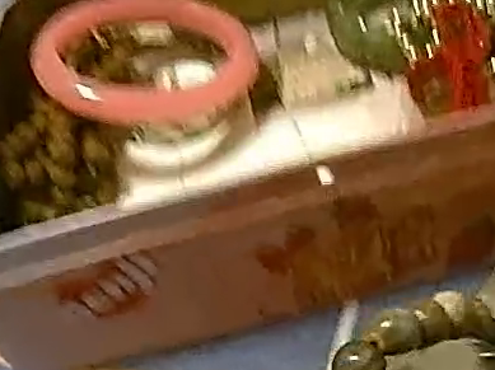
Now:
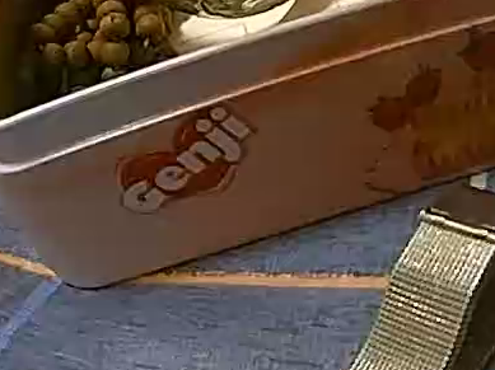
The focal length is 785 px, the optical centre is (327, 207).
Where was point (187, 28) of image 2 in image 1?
[129, 151]
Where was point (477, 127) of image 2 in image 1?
[349, 270]
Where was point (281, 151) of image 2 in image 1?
[185, 284]
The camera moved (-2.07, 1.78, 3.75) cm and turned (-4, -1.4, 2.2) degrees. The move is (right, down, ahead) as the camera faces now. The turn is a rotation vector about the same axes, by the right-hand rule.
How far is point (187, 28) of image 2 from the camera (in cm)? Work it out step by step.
Same point in image 1: (129, 151)
Lens distortion: too large to triangulate
Depth ≈ 21.6 cm
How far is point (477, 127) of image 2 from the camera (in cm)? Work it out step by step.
Same point in image 1: (349, 270)
Lens distortion: small
Without the rotation = (349, 270) rotated by (4, 1.4, -2.2) degrees = (369, 214)
Parallax in x = 369 - 477 = -108 px
Pixels from centre = 369 - 327 = 42 px
Depth = (focal length * move right - pixels from centre * move ahead) / parallax = (785 * (-2.07) - 42 * 3.75) / (-108) = (-1624.95 - 157.5) / (-108) = -1782.45 / (-108) = 16.5 cm
